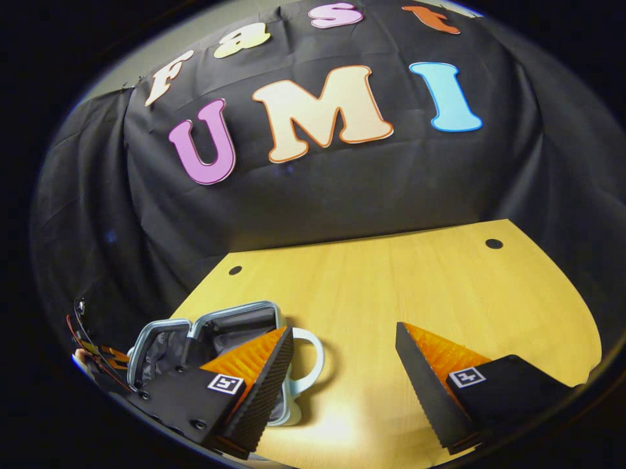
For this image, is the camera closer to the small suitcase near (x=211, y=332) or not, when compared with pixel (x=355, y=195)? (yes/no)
Yes
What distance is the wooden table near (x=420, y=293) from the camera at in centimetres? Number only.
40.9
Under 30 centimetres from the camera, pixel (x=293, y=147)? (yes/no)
No
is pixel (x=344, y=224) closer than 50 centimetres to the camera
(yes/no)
No
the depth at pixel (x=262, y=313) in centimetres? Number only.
41.7
